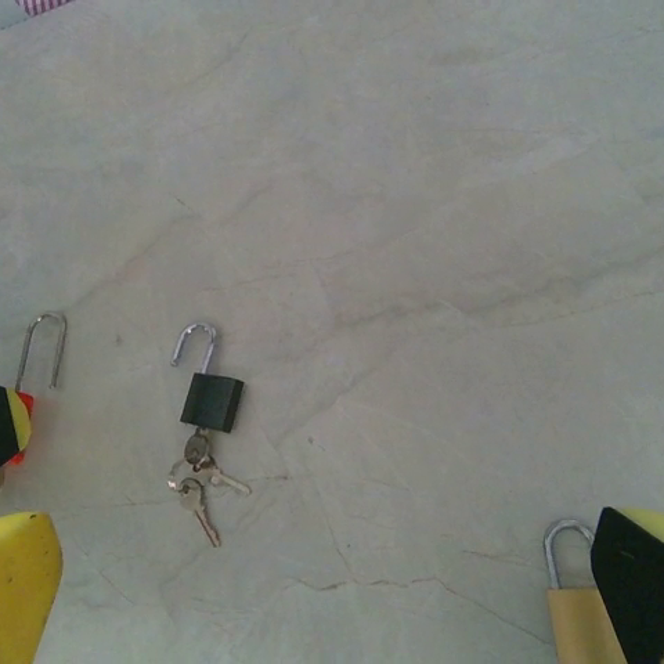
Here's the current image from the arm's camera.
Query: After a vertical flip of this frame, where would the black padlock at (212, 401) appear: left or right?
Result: Left
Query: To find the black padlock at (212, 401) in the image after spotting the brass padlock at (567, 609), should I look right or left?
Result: Left
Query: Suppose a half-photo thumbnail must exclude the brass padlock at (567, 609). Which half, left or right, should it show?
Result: Left
